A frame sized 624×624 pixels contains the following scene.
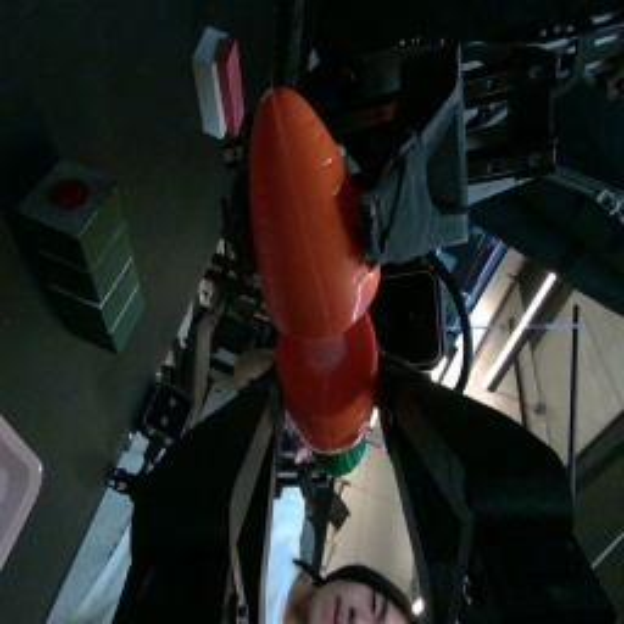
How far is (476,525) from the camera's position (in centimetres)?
7.0

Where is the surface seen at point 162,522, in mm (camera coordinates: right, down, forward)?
(-28, 29, 70)

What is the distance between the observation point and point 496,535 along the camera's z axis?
2.76 inches

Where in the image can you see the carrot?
[313,257]

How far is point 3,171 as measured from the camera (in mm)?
182

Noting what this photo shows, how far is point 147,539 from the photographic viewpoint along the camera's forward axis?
0.229ft

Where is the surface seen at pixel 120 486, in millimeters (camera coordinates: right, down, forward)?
(-196, 131, 386)

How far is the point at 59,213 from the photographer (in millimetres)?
197

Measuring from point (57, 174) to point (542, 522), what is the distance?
0.245 meters

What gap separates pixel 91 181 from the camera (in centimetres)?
21.0

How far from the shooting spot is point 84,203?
0.664 feet

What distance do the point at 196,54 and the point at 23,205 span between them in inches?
7.51

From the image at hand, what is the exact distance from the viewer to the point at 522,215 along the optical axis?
2.671 feet

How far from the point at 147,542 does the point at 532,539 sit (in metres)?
0.071

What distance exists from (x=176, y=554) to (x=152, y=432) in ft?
1.180

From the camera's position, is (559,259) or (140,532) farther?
(559,259)
